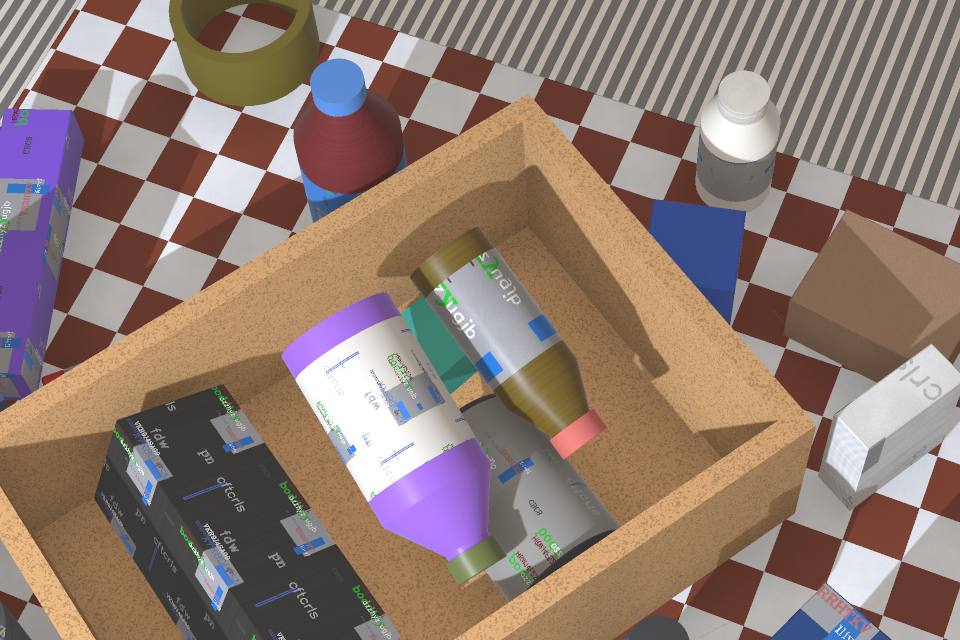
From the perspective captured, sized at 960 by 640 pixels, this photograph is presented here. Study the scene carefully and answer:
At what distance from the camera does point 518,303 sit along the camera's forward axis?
105.9cm

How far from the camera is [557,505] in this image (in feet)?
3.437

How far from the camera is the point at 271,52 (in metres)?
1.233

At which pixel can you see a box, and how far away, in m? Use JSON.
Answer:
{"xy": [876, 300], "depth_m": 1.131}

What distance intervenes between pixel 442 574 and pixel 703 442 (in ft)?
0.564

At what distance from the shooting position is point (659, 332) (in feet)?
3.634

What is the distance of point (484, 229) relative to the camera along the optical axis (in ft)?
3.885

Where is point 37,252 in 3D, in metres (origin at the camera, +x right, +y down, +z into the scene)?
(-0.270, -0.041, 1.186)

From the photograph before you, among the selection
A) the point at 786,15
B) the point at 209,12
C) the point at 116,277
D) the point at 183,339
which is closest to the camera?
the point at 183,339

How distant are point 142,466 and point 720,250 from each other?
0.356 meters

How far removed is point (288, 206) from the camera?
48.62 inches

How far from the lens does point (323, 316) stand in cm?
114.5

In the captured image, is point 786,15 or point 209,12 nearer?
point 209,12

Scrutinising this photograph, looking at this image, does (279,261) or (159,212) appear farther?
(159,212)

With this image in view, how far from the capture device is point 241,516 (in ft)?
3.425

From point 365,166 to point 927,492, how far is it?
0.373 metres

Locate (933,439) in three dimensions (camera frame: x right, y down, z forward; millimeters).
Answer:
(260, 69, 1117)

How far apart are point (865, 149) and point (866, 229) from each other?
85.6 cm
